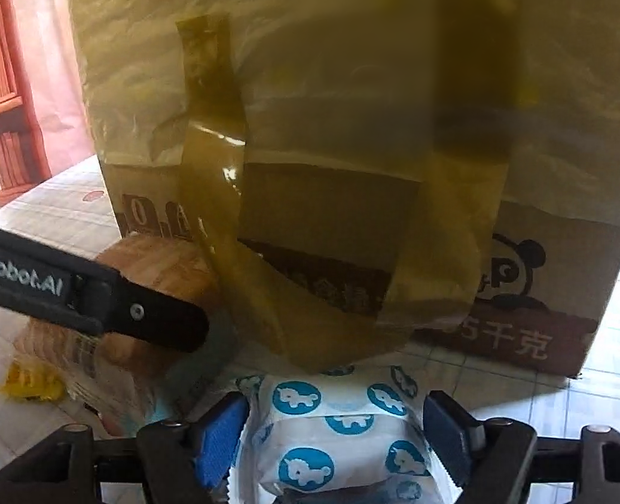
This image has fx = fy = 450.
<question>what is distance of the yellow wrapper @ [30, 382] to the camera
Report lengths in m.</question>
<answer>0.19 m</answer>
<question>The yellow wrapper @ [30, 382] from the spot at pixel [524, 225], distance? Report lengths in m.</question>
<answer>0.24 m</answer>
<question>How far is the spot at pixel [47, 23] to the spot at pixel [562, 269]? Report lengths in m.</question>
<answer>0.75 m</answer>
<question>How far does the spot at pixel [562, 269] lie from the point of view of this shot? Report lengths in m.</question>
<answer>0.15 m</answer>
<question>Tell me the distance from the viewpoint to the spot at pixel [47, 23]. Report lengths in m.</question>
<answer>0.55 m</answer>
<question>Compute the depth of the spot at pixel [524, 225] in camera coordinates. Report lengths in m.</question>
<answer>0.15 m</answer>
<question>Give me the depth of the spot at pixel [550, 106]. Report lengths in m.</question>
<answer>0.12 m</answer>
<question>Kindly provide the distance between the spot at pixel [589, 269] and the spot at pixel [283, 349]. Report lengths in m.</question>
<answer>0.12 m</answer>
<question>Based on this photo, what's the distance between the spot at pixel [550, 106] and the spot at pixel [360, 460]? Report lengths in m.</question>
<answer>0.12 m</answer>
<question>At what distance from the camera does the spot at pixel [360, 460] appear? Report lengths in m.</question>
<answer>0.11 m</answer>
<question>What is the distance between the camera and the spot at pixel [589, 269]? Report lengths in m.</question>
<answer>0.14 m</answer>
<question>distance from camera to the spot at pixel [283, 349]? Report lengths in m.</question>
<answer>0.16 m</answer>
